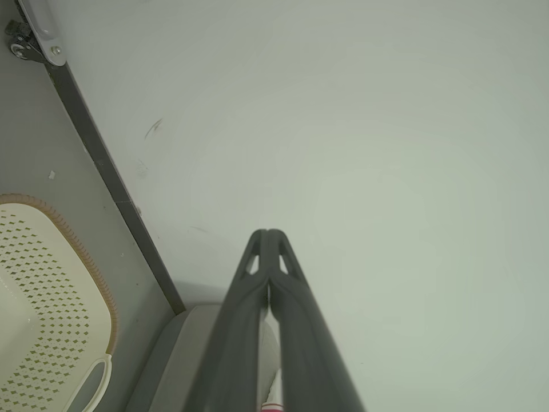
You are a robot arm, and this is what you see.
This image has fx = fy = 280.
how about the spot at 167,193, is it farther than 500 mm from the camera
yes

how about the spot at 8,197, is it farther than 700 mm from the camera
no

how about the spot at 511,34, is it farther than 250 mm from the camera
yes

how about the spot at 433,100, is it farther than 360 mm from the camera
yes

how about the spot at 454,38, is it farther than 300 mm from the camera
yes

